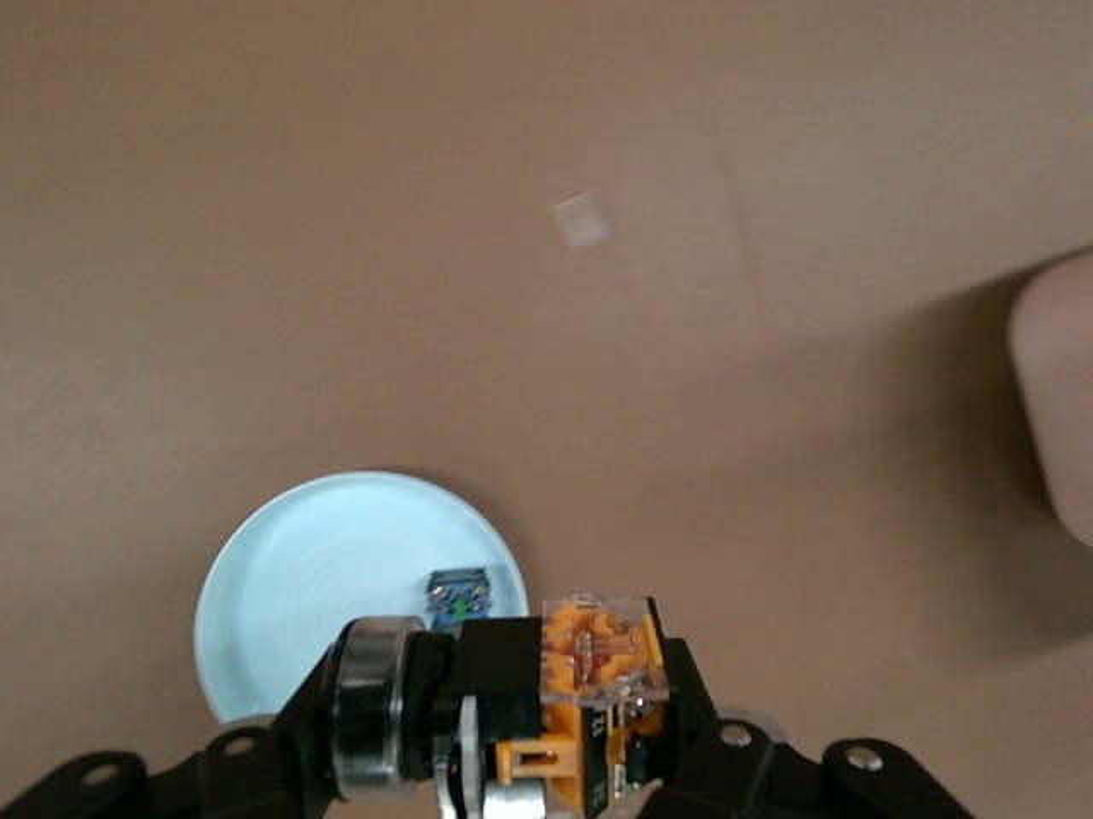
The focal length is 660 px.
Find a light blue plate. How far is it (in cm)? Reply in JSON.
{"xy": [347, 546], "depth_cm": 38.9}
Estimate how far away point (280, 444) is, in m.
0.38
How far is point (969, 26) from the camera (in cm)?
42.2
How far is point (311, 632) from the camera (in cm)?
38.8
